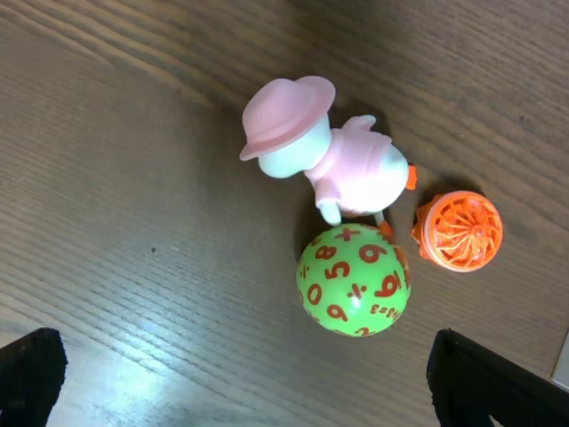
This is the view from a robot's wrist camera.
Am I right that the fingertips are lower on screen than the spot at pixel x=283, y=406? No
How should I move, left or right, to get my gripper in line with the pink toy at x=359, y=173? Right
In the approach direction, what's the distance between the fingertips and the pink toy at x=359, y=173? 139mm
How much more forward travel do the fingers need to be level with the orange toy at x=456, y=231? 144mm
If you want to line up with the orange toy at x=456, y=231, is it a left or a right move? Right
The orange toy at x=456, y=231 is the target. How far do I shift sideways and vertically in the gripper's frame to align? Right 139mm, then down 45mm
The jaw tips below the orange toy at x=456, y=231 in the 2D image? Yes
